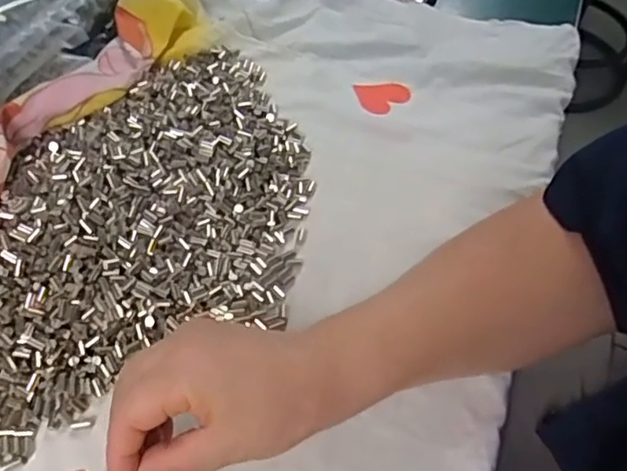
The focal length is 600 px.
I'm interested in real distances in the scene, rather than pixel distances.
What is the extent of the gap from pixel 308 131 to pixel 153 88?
131 millimetres

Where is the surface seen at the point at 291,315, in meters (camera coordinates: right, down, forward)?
(-0.015, 0.052, 0.381)

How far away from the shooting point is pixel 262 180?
43.5 cm

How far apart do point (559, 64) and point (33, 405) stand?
48.9 centimetres

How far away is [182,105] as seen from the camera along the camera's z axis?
0.462 meters

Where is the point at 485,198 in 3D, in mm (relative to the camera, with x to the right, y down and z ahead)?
(121, -26, 449)

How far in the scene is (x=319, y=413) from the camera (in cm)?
27.2

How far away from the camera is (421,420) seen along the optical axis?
0.345 m

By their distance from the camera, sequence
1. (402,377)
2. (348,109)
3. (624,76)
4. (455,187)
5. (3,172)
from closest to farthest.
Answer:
(402,377) → (3,172) → (455,187) → (348,109) → (624,76)

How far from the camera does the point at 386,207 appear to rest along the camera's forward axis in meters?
0.442

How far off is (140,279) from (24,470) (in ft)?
0.423

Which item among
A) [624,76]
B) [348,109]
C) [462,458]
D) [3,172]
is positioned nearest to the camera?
[462,458]

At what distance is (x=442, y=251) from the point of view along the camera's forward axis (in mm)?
356

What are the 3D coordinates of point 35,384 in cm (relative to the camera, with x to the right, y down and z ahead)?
(-16.4, 8.8, 33.1)

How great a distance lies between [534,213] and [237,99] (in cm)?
24.7

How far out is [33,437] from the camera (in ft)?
1.047

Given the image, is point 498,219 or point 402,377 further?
point 498,219

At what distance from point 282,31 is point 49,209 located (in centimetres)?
29.0

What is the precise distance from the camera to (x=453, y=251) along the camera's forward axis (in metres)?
0.354

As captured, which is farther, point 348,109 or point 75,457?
point 348,109

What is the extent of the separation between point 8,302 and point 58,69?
0.697 feet

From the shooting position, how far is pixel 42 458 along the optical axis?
0.313m

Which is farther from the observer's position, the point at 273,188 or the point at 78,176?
the point at 273,188
